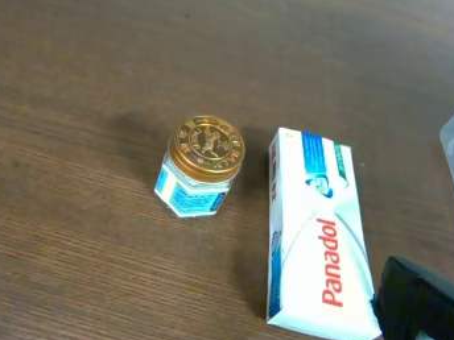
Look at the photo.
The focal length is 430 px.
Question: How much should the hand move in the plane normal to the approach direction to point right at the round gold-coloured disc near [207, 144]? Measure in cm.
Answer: Move 1.7 centimeters to the right and 3.3 centimeters down.

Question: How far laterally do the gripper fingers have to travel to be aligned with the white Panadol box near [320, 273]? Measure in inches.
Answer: My estimate is 2.9 inches to the right.

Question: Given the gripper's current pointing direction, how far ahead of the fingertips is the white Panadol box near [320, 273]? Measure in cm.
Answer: 9.2 centimeters ahead.

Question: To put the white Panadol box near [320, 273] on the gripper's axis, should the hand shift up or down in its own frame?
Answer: In the gripper's own frame, pointing straight at the white Panadol box near [320, 273] requires the gripper to move down.

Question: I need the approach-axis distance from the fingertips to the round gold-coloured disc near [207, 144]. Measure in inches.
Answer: It's 5.0 inches.

